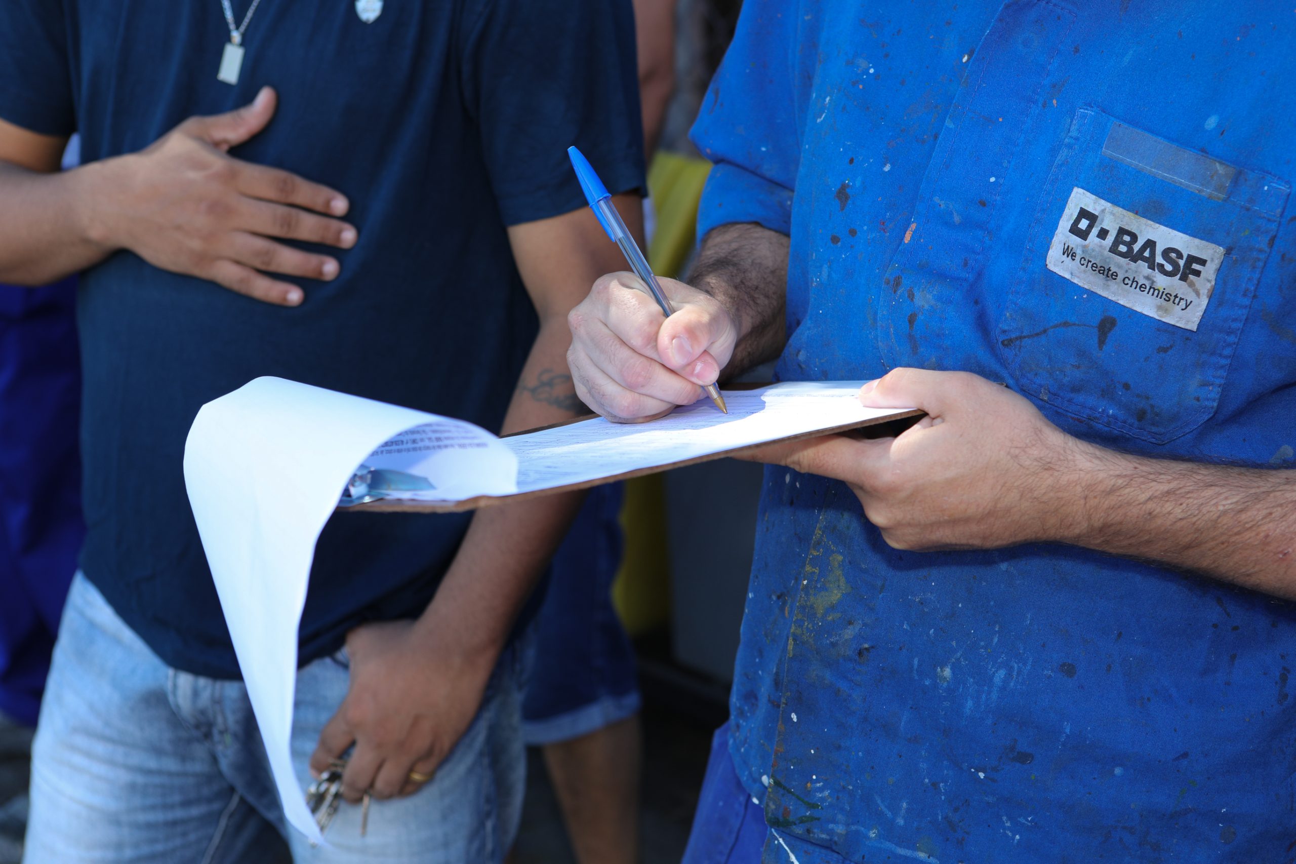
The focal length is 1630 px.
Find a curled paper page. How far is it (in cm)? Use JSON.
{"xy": [289, 506], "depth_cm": 68.9}
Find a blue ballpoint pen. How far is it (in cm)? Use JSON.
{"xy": [625, 243], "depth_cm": 83.9}
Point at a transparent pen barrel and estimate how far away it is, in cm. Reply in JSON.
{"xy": [634, 254], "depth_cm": 83.7}
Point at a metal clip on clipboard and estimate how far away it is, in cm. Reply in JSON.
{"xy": [380, 485], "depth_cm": 71.1}
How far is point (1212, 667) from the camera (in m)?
0.818
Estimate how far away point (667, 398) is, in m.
0.816
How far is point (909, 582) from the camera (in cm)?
86.3
